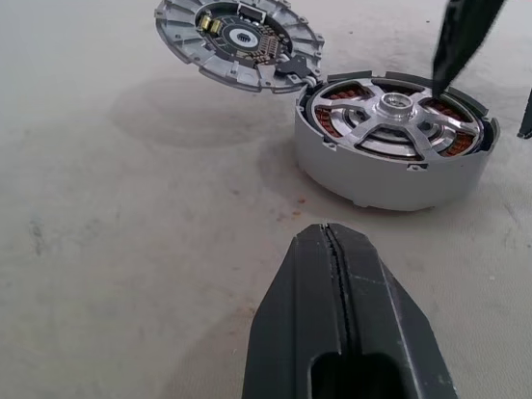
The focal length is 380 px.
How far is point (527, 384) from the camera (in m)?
0.11
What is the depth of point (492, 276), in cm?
13.8
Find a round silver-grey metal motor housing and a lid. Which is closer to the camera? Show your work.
Round silver-grey metal motor housing: pixel (390, 146), depth ≈ 16.4 cm
Lid: pixel (245, 39), depth ≈ 19.8 cm
Depths: 16.4 < 19.8
Closer to the camera: round silver-grey metal motor housing
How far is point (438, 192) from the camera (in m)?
0.16
